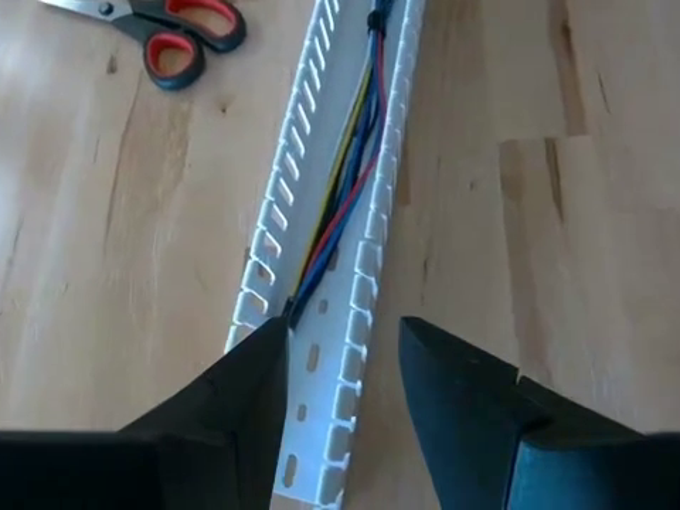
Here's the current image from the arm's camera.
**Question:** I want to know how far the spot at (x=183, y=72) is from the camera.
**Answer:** Roughly 287 millimetres

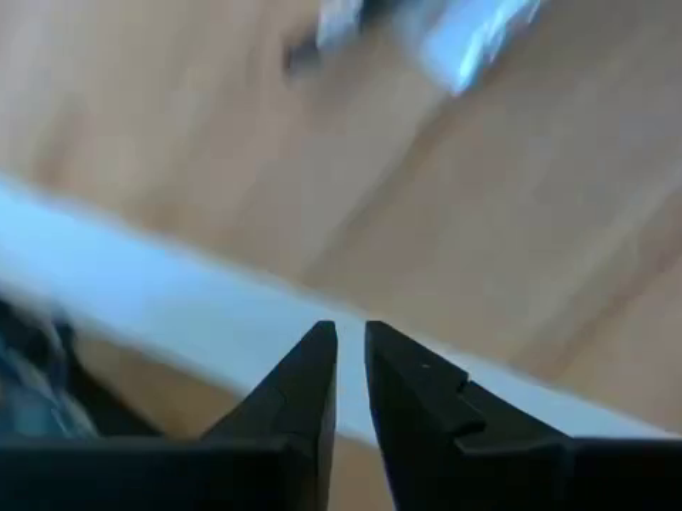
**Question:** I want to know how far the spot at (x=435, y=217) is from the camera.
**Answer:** Roughly 191 millimetres

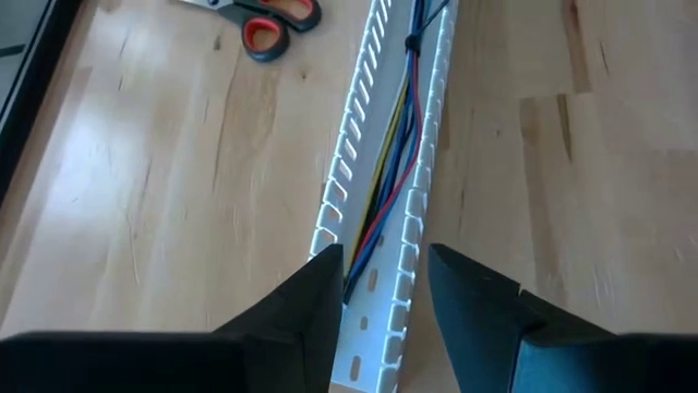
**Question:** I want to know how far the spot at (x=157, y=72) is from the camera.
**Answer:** Roughly 333 millimetres

